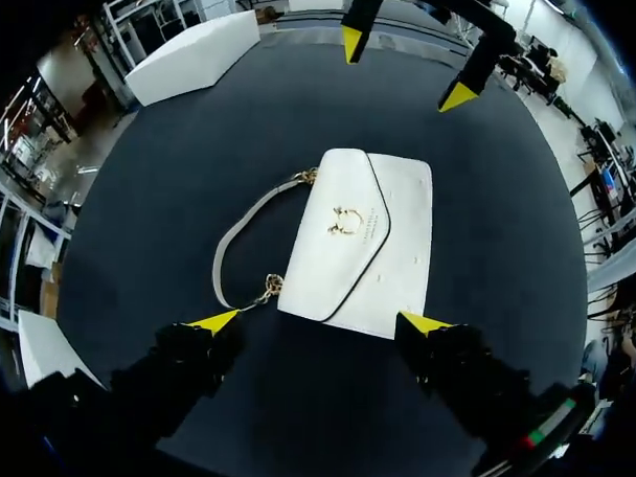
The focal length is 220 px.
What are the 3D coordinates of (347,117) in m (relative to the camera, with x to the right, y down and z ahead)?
(0.053, -0.217, 0.353)

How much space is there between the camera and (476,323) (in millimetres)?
225

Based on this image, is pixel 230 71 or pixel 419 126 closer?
pixel 419 126

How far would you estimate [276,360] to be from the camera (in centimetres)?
22.3

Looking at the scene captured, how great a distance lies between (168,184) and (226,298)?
0.239m

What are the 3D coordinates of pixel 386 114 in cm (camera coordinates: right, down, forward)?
(12.9, -23.3, 35.6)

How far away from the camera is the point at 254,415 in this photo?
0.195 metres

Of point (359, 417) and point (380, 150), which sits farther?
point (380, 150)

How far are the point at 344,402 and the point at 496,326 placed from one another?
23.2cm

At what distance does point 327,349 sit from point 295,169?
0.805 ft

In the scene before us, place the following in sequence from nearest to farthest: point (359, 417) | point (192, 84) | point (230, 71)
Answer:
point (359, 417) → point (192, 84) → point (230, 71)

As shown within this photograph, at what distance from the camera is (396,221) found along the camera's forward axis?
0.706 feet

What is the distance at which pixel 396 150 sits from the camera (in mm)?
323

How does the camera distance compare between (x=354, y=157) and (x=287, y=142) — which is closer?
(x=354, y=157)

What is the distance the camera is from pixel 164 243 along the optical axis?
0.280 m

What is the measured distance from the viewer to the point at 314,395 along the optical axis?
0.206 m

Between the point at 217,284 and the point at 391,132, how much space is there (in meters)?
0.360

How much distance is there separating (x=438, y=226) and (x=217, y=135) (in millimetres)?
408

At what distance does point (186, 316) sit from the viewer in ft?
0.791

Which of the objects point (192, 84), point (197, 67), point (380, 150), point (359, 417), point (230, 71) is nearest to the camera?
point (359, 417)

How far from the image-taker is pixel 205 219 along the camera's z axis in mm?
291

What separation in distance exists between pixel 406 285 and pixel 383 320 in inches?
1.56

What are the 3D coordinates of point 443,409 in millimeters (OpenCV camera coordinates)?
(162, 222, 187)
